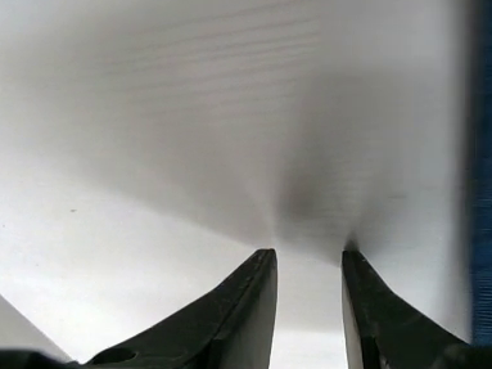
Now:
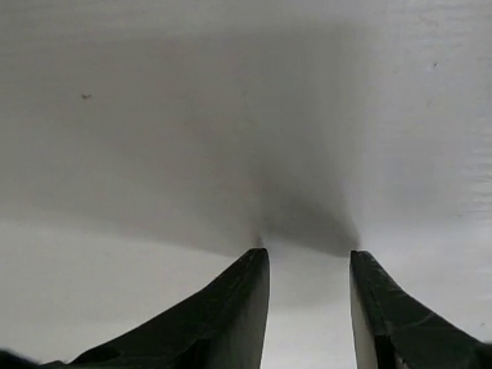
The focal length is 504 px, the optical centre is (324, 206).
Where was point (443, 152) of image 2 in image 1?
[316, 261]
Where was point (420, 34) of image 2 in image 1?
[256, 182]
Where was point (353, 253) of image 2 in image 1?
on the gripper
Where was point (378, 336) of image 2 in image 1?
on the gripper
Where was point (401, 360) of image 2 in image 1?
on the gripper
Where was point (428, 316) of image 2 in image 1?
on the gripper
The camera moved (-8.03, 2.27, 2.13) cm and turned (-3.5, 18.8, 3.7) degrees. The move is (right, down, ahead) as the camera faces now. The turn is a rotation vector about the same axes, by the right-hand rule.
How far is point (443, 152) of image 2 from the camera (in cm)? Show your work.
Same point in image 1: (316, 261)
Lens distortion: small
Without the rotation = (316, 261) rotated by (3.5, -18.8, -3.7) degrees = (147, 238)
Parallax in x = 147 - 443 = -296 px
Pixels from centre = 147 - 324 = -177 px
Depth = (focal length * move right - pixels from centre * move ahead) / parallax = (504 * (-8.03) - (-177) * 2.13) / (-296) = (-4047.12 - (-377.01)) / (-296) = -3670.11 / (-296) = 12.4 cm
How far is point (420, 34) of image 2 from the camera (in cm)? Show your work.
Same point in image 1: (256, 182)
Lens distortion: small
Without the rotation = (256, 182) rotated by (3.5, -18.8, -3.7) degrees = (69, 157)
Parallax in x = 69 - 420 = -351 px
Pixels from centre = 69 - 324 = -255 px
Depth = (focal length * move right - pixels from centre * move ahead) / parallax = (504 * (-8.03) - (-255) * 2.13) / (-351) = (-4047.12 - (-543.15)) / (-351) = -3503.97 / (-351) = 10.0 cm
